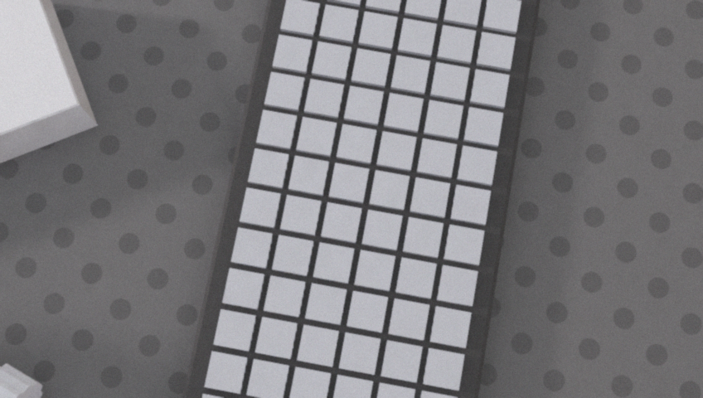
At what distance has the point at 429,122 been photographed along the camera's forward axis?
47.6 centimetres

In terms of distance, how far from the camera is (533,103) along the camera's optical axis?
1.628 ft

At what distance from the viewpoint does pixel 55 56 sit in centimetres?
46.4

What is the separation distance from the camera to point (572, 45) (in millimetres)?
502

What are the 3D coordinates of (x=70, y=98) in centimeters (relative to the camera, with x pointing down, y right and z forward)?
(-4.5, -12.7, 46.0)

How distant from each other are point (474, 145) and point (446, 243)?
0.159 ft

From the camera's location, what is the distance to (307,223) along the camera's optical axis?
1.529 feet

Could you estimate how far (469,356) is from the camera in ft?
1.50

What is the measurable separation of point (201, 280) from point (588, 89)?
20.8 cm

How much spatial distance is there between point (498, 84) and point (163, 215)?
0.17 meters

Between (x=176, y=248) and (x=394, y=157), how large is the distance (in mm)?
111

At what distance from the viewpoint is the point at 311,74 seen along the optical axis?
1.589 ft

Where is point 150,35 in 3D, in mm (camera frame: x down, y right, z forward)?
(-81, -99, 503)

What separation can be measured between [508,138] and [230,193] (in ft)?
0.43

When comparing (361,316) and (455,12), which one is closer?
(361,316)

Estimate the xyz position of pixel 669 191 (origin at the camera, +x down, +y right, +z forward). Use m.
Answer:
(-0.003, 0.152, 0.487)

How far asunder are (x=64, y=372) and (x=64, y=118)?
0.12 meters

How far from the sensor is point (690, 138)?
1.616 feet

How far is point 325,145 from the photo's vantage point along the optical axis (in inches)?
18.66

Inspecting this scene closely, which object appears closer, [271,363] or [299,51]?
[271,363]
